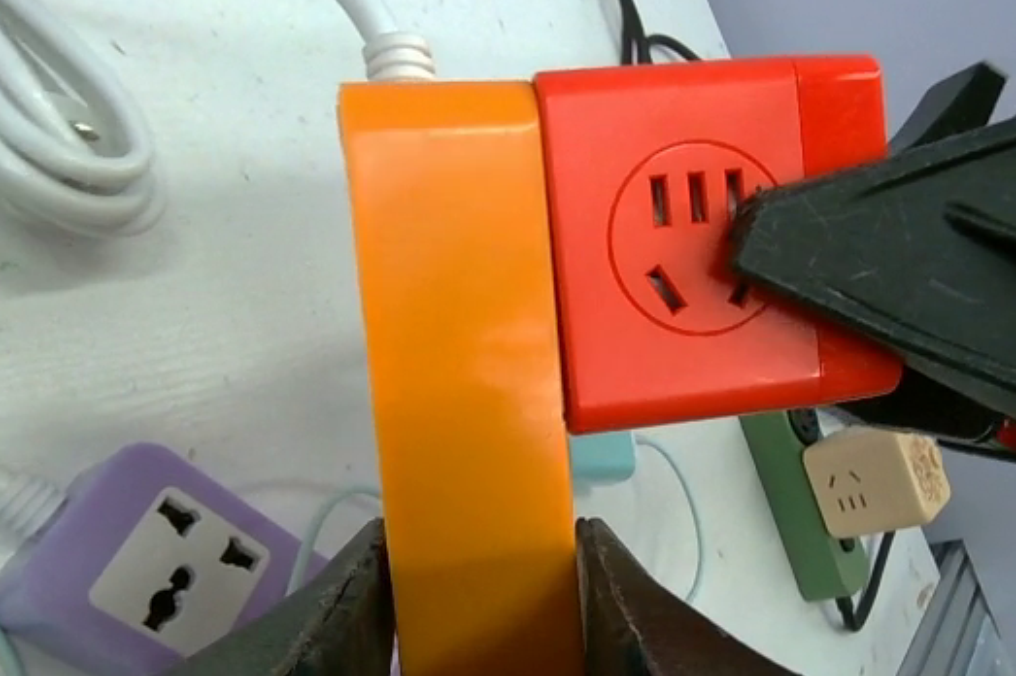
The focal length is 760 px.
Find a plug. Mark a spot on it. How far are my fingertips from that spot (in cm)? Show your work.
Where the fingertips would meet: at (493, 532), depth ≈ 14.8 cm
Plug: at (879, 478), depth ≈ 41.8 cm
Ahead = object depth - fingertip depth = 41.8 - 14.8 = 27.0 cm
Right of the fingertips ≈ 19.9 cm
Down from the fingertips ≈ 1.6 cm
Total distance = √(ahead² + right² + down²) = √(27.0² + 19.9² + 1.6²) = 33.6 cm
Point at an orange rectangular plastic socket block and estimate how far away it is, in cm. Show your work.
Pixel: (653, 148)
Edges: (705, 63), (739, 413)
Size in the image = √((739 - 705)² + (413 - 63)²) = 352 px
True size ≈ 5.6 cm
Distance from the camera = focal length · true size / size in the image = 760 · 5.6 / 352 = 12.1 cm
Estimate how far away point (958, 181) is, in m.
0.119
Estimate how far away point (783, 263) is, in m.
0.116
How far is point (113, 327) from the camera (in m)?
0.221
